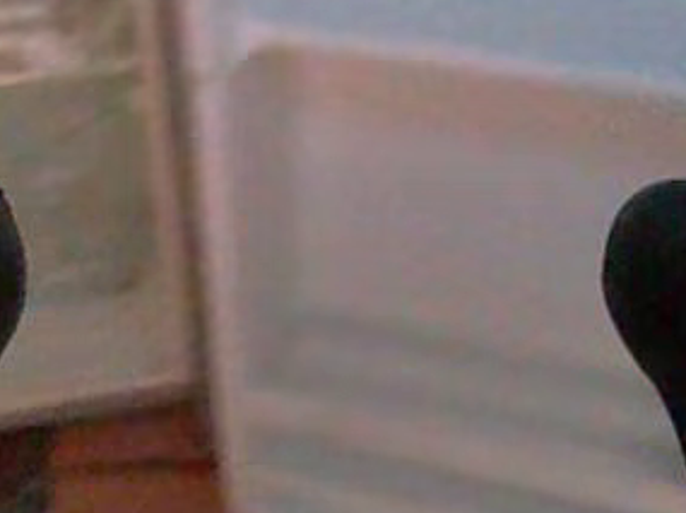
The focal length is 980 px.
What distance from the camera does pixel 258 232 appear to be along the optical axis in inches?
17.46

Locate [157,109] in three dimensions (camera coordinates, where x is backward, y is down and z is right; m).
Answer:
(-0.515, -0.078, -0.100)

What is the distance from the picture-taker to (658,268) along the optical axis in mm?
100

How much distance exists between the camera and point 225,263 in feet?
1.414

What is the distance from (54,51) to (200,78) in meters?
0.269

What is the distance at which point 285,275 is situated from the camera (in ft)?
1.621

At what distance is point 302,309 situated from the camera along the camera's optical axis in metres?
0.539

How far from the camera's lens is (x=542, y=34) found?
37.0 centimetres

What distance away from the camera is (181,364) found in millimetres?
724

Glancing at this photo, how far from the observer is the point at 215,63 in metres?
0.360

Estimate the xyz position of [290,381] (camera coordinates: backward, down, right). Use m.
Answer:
(-0.535, 0.067, -0.030)

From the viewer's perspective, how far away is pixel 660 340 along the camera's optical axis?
0.330 ft

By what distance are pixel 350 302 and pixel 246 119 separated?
0.180m

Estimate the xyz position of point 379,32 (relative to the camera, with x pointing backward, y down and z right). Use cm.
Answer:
(-36.9, -8.5, 1.3)
